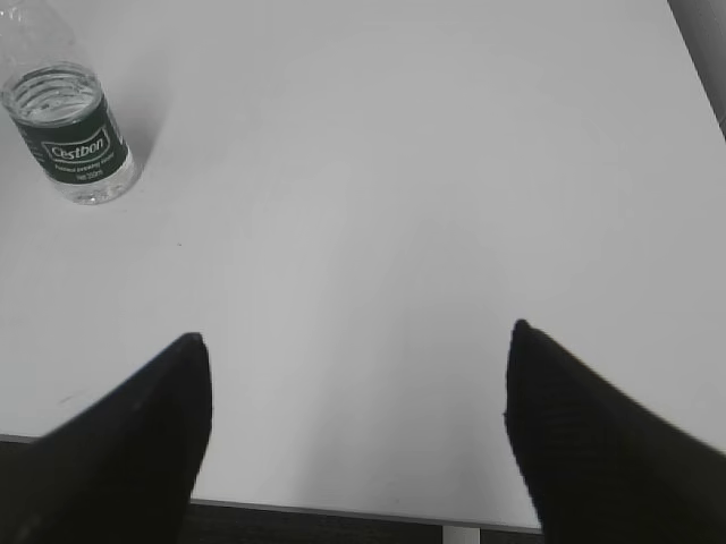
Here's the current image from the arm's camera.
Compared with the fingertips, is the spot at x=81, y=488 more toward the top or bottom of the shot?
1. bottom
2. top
1. bottom
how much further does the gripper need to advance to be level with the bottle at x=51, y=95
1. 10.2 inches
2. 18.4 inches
1. 10.2 inches
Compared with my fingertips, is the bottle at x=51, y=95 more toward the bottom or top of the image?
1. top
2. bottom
1. top
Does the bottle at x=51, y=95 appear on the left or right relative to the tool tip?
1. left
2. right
1. left
